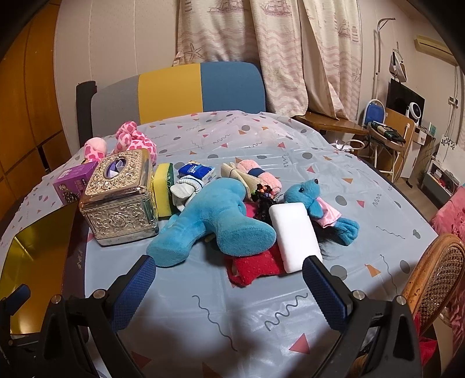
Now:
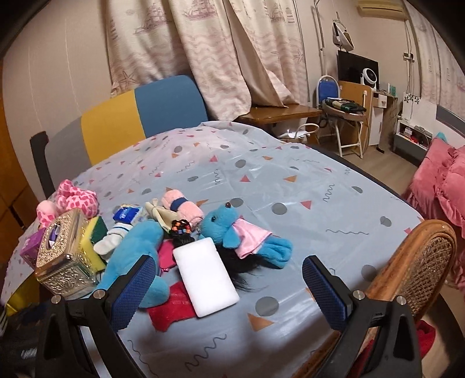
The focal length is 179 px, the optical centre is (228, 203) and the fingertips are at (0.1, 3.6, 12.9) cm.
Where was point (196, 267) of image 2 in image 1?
[291, 225]
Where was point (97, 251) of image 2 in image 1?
[174, 192]
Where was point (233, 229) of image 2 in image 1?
[317, 203]
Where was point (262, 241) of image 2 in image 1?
[337, 219]
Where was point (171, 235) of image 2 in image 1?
[258, 196]
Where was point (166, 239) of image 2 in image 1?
[245, 201]
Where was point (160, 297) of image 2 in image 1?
[265, 244]
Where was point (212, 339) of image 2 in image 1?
[294, 296]
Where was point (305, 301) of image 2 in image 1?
[366, 275]
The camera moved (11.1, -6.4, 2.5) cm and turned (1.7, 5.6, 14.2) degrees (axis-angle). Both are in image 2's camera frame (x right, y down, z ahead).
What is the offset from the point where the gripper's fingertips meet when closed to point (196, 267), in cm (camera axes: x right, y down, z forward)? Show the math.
In image 1: (291, 225)
Lens distortion: too large to triangulate
Estimated depth ~ 21.1 cm
Right of the camera ~ -4.1 cm
Down from the camera ~ 8.1 cm
Offset = (right, down, depth) - fingertips = (-4.1, 8.1, 21.1) - (0.1, 3.6, 12.9) = (-4.2, 4.5, 8.2) cm
Would closing now pinch that exact spot? no
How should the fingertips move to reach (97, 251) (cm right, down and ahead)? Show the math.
In image 1: (174, 192)
Lens distortion: too large to triangulate
Estimated depth ~ 23.5 cm
Right of the camera ~ -22.3 cm
Down from the camera ~ 8.2 cm
Offset = (right, down, depth) - fingertips = (-22.3, 8.2, 23.5) - (0.1, 3.6, 12.9) = (-22.4, 4.6, 10.6) cm
Would closing now pinch that exact spot? no
